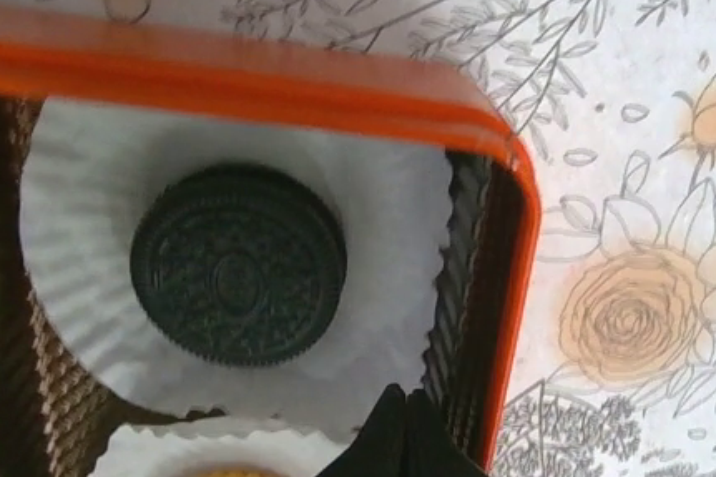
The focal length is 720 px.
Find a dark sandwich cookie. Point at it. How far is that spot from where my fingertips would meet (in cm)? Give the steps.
Where the fingertips would meet: pixel (410, 402), depth ≈ 14.9 cm
Dark sandwich cookie: pixel (238, 263), depth ≈ 15.8 cm
Ahead = object depth − fingertip depth = 15.8 − 14.9 = 0.9 cm
Right of the fingertips ≈ -3.8 cm
Down from the fingertips ≈ -2.9 cm
Distance = √(ahead² + right² + down²) = √(0.9² + (-3.8)² + (-2.9)²) = 4.9 cm
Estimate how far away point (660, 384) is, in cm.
20.0
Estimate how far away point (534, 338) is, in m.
0.190
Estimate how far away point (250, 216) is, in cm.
15.4
